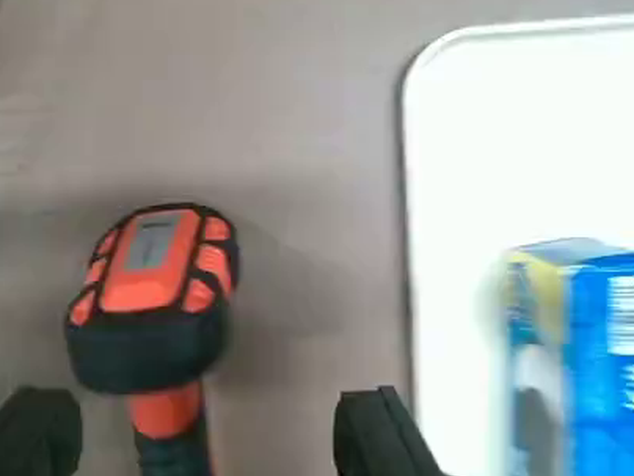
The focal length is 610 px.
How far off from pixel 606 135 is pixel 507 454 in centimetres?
16.4

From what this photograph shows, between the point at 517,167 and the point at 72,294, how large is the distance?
0.23 meters

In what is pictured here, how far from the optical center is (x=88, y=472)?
31.9 centimetres

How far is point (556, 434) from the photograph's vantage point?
279mm

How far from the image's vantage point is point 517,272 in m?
0.31

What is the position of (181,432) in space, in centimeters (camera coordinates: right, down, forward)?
(-5.3, 7.6, 23.4)

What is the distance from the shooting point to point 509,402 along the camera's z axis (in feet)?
1.04

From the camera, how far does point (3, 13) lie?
0.954 feet

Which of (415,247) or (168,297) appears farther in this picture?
(415,247)

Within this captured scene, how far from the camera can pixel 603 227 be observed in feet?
1.02

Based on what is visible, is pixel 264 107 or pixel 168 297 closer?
pixel 168 297

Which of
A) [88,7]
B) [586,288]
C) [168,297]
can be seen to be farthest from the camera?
[88,7]

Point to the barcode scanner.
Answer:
[157, 299]

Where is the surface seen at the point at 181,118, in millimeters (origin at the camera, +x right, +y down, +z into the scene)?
(-69, -60, 299)

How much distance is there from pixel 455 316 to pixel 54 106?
0.23 meters

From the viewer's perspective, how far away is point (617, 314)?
0.846 ft

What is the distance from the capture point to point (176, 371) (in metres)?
0.21

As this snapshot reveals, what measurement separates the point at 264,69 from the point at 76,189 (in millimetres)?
114
